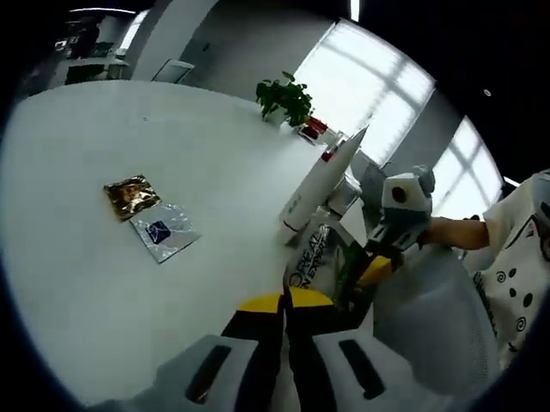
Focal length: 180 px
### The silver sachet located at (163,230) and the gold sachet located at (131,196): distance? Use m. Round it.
0.06 m

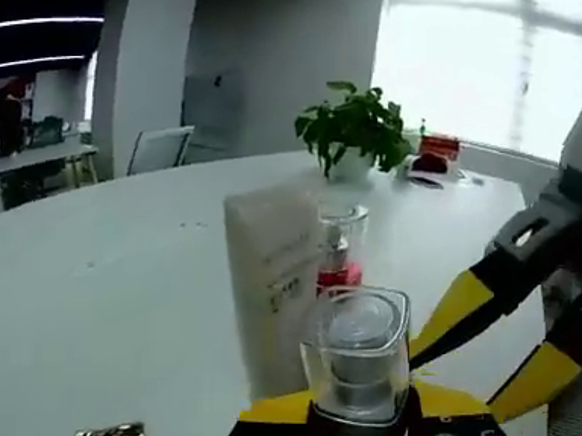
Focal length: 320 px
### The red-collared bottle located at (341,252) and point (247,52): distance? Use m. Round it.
3.25 m

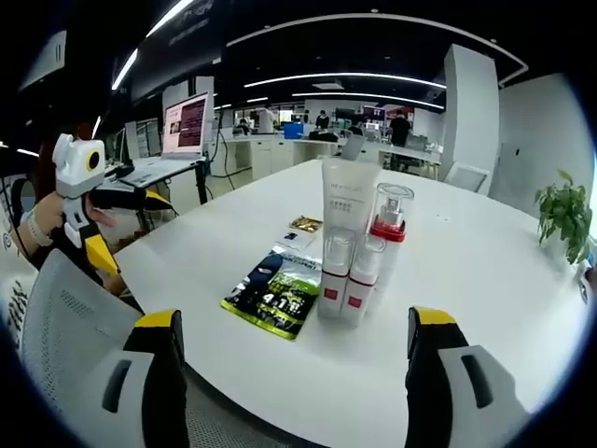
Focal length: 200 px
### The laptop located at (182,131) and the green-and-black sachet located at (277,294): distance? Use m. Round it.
0.69 m

